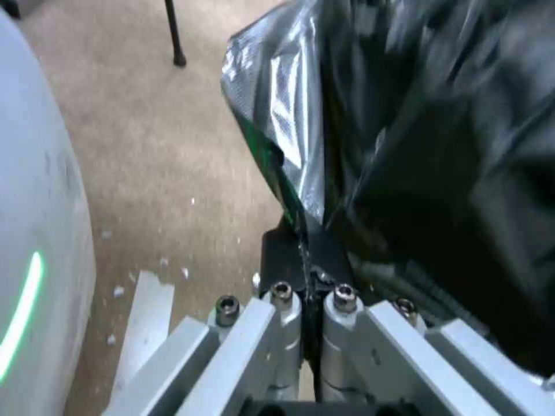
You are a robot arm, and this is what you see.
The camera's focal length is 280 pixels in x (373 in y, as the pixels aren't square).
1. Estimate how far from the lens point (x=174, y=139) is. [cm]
60.1 cm
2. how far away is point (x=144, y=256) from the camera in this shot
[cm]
44.5 cm
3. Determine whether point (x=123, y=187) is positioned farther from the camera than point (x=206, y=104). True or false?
false
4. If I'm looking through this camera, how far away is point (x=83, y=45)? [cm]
65.1 cm
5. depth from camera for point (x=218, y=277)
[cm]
47.2 cm
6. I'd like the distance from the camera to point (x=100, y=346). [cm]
36.1 cm
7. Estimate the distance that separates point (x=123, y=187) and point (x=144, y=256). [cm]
11.7 cm
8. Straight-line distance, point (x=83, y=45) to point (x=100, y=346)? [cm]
56.1 cm
